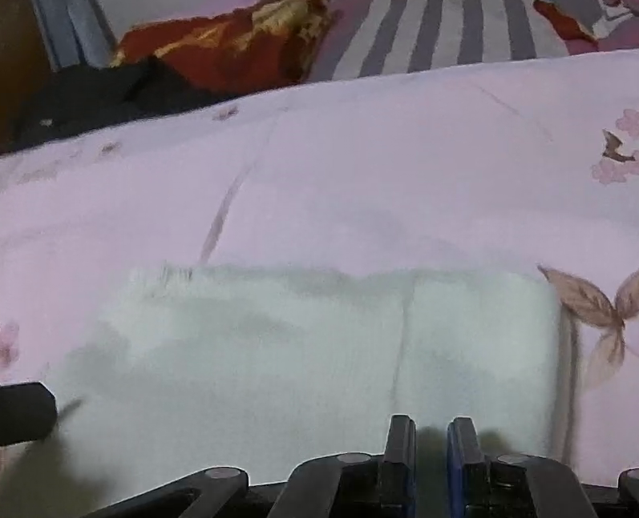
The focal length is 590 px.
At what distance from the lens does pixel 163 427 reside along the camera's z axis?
0.18 m

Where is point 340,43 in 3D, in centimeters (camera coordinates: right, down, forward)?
(3.7, -51.2, 136.0)

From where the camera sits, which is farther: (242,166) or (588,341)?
(242,166)

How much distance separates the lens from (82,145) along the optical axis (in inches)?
20.57

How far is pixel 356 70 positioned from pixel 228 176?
901 millimetres

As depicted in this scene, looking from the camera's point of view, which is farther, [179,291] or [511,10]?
[511,10]

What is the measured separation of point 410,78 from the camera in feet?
1.37

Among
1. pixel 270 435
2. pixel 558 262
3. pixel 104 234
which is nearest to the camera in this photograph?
pixel 270 435

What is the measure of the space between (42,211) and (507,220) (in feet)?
1.12

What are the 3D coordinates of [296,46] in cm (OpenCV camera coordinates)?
(-6.1, -45.0, 122.0)

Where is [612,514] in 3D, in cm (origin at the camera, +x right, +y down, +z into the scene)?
(4.1, 3.7, 7.3)

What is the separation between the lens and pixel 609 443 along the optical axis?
181 millimetres

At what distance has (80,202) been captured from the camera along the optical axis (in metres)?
0.42

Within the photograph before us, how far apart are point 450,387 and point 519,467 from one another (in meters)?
0.08

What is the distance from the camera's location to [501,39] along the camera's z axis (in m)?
1.14

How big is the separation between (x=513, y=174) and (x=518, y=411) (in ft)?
0.58

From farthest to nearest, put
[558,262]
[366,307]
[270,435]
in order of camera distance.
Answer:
[558,262] > [366,307] > [270,435]

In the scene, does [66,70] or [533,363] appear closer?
[533,363]

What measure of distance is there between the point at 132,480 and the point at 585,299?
0.614 feet

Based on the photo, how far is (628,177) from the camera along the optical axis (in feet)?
0.91

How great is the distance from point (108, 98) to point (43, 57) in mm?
1188

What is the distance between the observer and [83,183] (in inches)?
17.33

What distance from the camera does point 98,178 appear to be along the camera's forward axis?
43.6 cm
